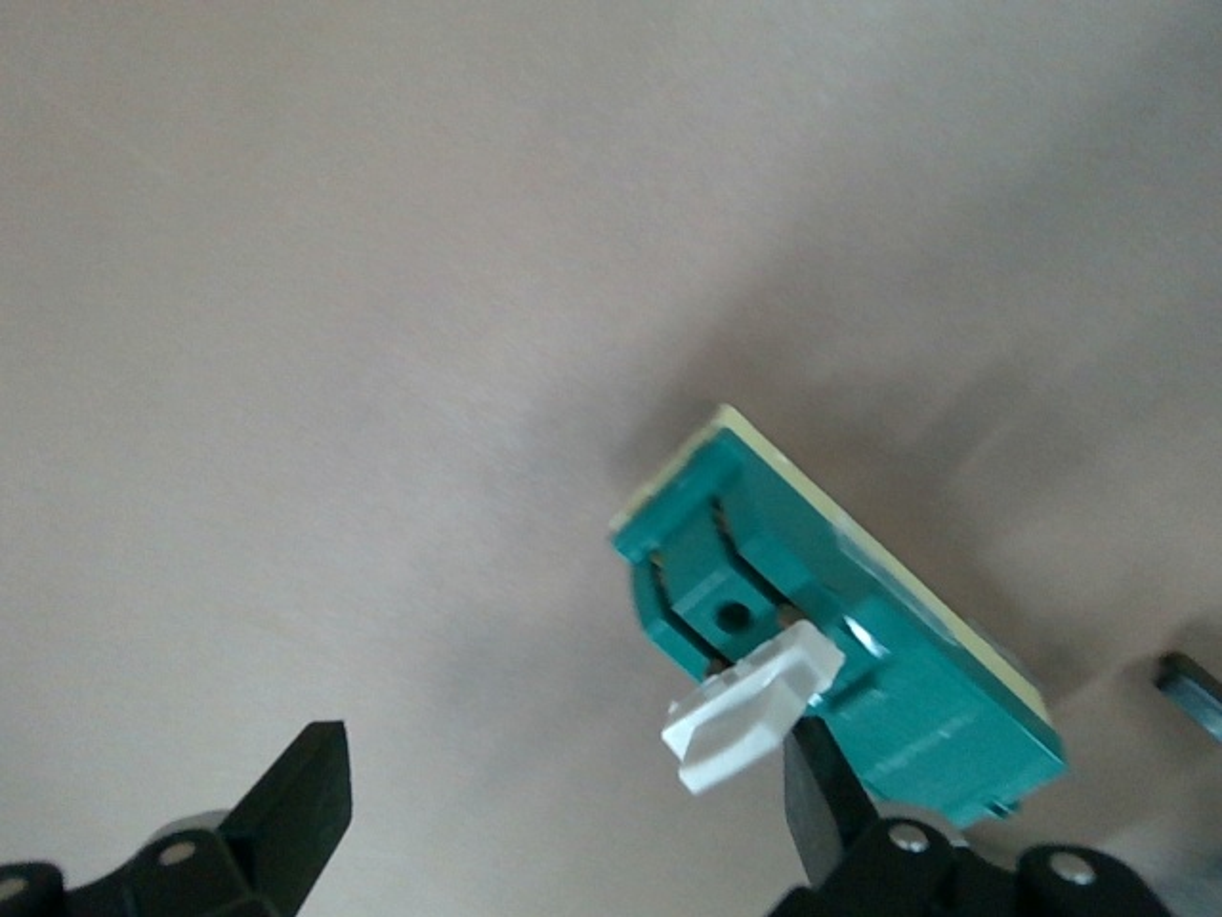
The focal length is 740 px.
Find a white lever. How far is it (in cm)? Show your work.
Position in the image: (739, 715)
Opposite edges: (677, 755), (839, 651)
Size in the image = sqrt((839 - 677)^2 + (755 - 651)^2) = 193 px
True size ≈ 4.1 cm
Distance = focal length * true size / size in the image = 740 * 4.1 / 193 = 15.7 cm
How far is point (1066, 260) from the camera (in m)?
0.168
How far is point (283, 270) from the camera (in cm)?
21.8
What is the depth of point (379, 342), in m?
0.218
